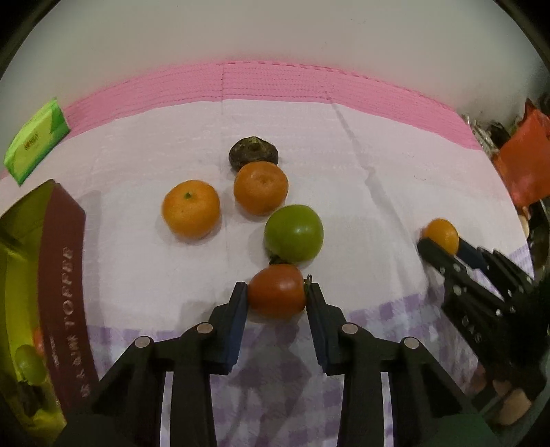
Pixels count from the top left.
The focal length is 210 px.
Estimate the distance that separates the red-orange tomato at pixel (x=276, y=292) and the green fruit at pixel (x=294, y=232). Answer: 34 mm
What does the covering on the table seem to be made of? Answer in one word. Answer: Fabric
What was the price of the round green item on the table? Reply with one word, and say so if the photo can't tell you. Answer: Unknown
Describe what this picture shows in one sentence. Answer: Black gripper jaws reach over a cloth-covered table with several round fruit-like items on it, next to an open container and a second black gripper.
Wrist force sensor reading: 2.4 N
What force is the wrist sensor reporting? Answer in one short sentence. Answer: The wrist sensor reports a force of 2.4 N.
